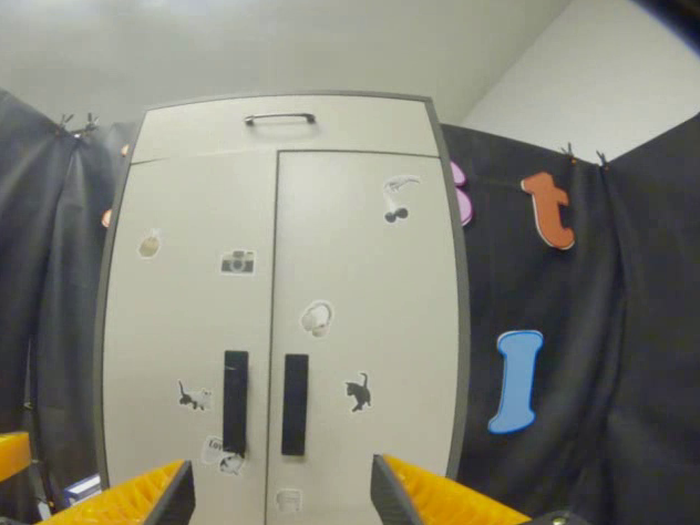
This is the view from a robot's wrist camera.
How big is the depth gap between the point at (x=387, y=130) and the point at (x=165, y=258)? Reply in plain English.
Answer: From the camera, the point at (x=387, y=130) is more distant than the point at (x=165, y=258) by 11.4 cm.
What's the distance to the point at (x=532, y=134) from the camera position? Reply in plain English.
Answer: The distance from the camera to the point at (x=532, y=134) is 156.1 cm.
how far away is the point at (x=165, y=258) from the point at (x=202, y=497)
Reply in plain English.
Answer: distance from the point at (x=202, y=497) to the point at (x=165, y=258) is roughly 38.7 cm
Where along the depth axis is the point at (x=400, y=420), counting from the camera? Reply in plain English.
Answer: From the lens, the point at (x=400, y=420) is about 41.1 cm away.
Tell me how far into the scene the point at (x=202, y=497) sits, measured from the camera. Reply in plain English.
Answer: Measured from the camera, the point at (x=202, y=497) is 34.3 cm away.
